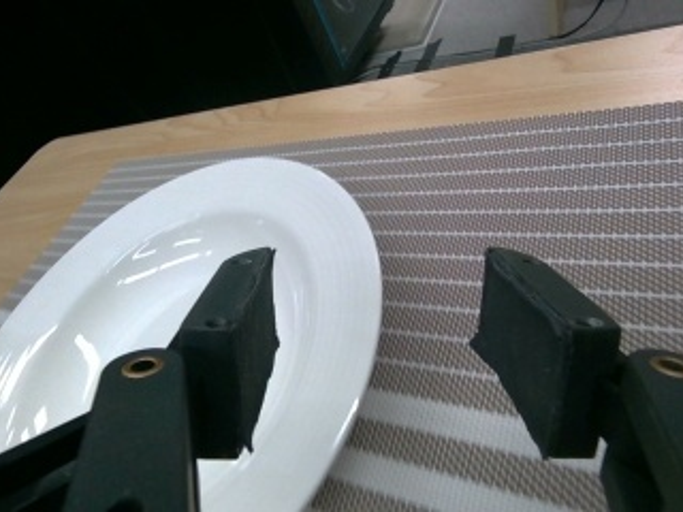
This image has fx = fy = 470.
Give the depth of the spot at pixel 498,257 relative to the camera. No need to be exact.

10 centimeters

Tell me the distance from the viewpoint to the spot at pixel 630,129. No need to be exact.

20 centimeters

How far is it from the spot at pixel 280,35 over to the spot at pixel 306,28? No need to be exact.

7 centimeters

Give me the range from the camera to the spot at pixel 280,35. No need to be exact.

128 centimeters

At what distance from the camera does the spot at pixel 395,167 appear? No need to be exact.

25 centimeters

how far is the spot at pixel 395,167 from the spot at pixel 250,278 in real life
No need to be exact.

18 centimeters

